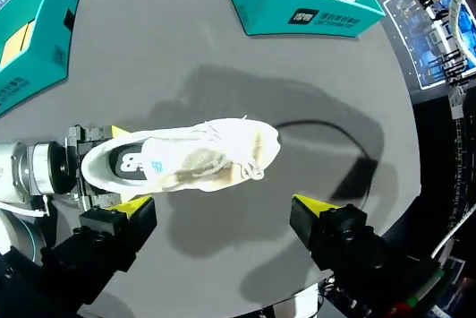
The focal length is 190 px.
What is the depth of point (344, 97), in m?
0.38
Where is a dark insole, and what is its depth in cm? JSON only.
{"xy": [124, 159], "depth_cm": 25.7}
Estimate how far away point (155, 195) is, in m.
0.30
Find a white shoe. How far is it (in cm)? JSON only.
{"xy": [214, 155], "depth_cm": 24.3}
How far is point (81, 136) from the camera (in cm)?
22.5
